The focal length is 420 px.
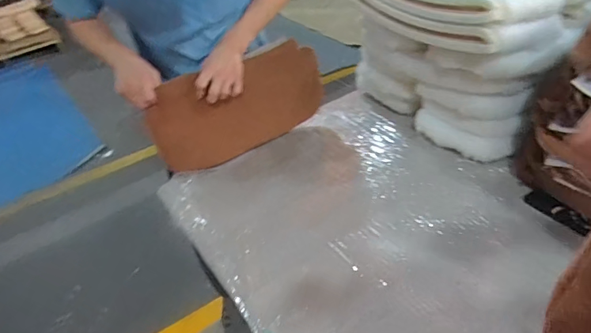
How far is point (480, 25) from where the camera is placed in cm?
77.8

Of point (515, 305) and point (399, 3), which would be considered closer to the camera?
point (515, 305)

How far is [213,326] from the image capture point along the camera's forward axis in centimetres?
150.7

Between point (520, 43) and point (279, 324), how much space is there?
0.679 m

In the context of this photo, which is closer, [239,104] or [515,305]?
[515,305]

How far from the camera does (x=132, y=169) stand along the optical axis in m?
2.199

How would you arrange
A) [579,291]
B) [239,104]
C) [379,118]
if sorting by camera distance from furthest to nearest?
[379,118] > [239,104] > [579,291]

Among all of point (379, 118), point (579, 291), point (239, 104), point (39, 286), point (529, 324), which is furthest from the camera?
point (39, 286)

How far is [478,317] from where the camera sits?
66.8 cm

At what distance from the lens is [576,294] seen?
22.9 cm

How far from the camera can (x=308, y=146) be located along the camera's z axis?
105.8 centimetres

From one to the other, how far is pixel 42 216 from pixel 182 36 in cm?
148.2

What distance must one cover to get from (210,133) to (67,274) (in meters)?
1.208

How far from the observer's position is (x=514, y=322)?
65.3 centimetres

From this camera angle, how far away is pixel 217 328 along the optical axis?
150.9cm

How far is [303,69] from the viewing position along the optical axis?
3.608ft

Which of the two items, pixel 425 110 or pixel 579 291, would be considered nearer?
pixel 579 291

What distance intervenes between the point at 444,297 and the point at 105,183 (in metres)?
1.884

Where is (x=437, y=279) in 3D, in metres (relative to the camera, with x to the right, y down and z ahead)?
(0.249, 0.197, 0.736)

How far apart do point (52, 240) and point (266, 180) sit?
4.663ft

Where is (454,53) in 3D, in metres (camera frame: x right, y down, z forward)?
(0.328, -0.232, 0.866)

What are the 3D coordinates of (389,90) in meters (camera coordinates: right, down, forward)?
(0.257, -0.210, 1.156)

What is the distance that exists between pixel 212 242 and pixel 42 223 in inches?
59.05
